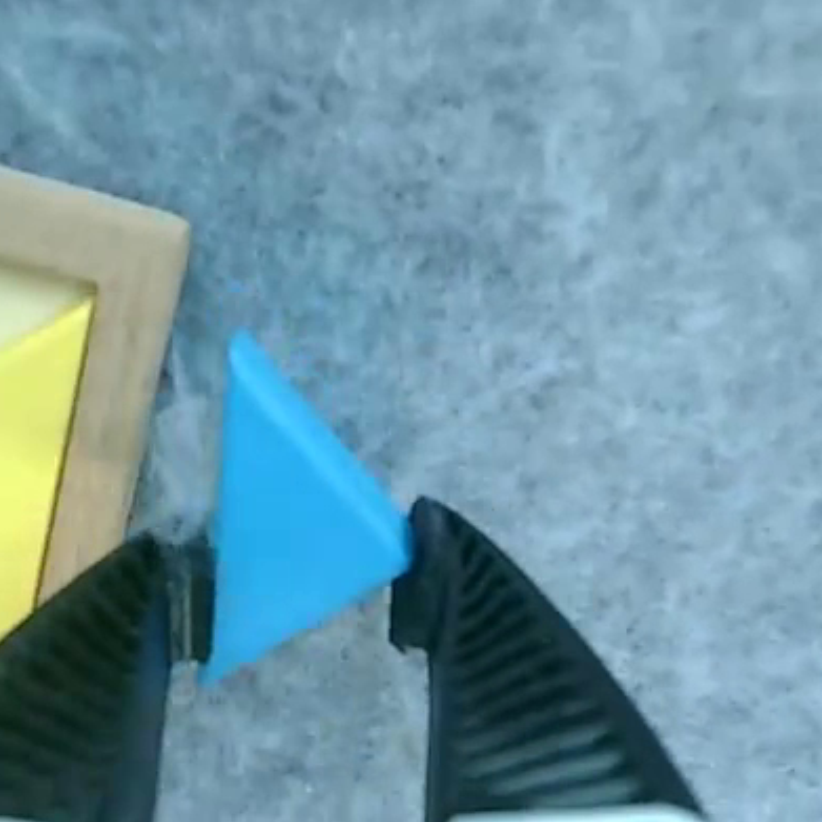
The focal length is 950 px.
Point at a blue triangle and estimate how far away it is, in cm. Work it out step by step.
Position in the image: (312, 537)
Opposite edges: (219, 506), (404, 520)
Size in the image = sqrt((404 - 219)**2 + (520 - 506)**2) = 186 px
True size ~ 2.3 cm
Distance = focal length * true size / size in the image = 950 * 2.3 / 186 = 11.7 cm
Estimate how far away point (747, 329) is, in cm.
13.6
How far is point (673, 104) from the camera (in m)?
0.126
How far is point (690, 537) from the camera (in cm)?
14.6
